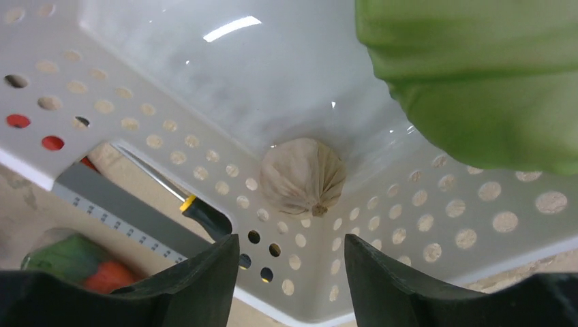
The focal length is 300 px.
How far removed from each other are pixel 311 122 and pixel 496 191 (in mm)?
97

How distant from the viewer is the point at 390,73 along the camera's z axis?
0.271ft

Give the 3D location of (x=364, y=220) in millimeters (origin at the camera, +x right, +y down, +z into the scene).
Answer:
(41, 31, 172)

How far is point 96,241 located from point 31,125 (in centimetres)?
24.0

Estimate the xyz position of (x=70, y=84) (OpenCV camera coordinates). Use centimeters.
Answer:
(-10.9, -4.0, 14.3)

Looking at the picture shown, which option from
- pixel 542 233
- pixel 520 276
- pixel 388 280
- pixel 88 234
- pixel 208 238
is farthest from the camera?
pixel 88 234

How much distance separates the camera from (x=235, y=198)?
0.167m

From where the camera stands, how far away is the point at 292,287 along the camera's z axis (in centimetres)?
16.0

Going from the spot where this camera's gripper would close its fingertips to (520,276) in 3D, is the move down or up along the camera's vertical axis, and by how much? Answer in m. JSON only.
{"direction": "down", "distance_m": 0.046}

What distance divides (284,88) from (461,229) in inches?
4.35

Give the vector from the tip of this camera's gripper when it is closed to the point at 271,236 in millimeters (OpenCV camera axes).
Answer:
(-10, 3, 20)

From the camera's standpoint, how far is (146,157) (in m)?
0.149

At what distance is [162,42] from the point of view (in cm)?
15.9

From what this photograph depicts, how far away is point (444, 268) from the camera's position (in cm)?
12.1

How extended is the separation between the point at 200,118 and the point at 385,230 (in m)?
0.127

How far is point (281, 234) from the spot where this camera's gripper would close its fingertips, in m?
0.025

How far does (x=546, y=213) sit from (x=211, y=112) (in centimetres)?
16.7

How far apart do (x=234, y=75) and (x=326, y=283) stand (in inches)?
4.96

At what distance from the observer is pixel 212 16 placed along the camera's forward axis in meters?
0.146

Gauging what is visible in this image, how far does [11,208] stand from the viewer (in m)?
0.309

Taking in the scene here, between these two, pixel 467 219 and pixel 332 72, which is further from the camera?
pixel 332 72

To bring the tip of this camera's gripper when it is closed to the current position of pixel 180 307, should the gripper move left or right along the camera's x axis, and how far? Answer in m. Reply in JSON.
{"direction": "left", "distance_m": 0.024}

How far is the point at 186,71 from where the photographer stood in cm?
16.7

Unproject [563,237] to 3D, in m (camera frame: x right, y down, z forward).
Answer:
(0.088, 0.023, 0.096)

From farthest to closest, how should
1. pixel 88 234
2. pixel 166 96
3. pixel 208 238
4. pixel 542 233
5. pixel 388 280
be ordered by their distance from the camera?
pixel 88 234
pixel 208 238
pixel 166 96
pixel 542 233
pixel 388 280

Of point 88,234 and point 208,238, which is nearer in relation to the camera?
point 208,238
